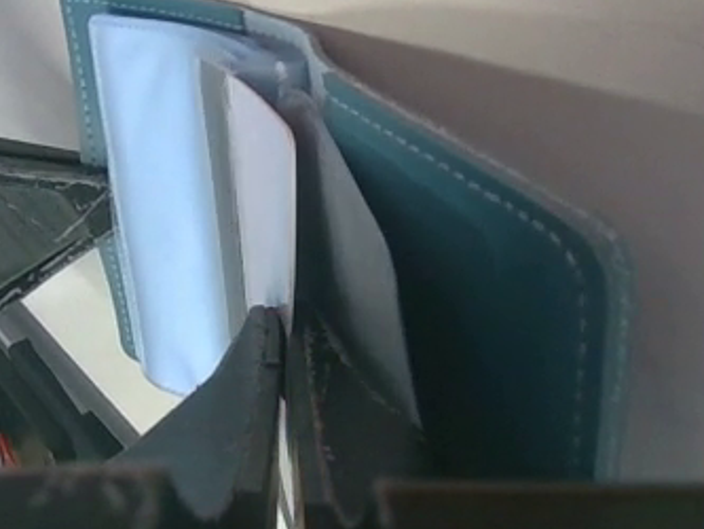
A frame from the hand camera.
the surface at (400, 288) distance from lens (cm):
12.9
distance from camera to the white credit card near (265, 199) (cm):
14.3
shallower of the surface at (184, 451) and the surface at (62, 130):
surface at (184, 451)
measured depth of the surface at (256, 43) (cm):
14.7
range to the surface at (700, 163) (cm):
9.4
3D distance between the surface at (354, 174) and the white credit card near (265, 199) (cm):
2.2
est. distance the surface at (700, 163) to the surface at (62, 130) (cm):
19.2
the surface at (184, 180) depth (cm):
17.3
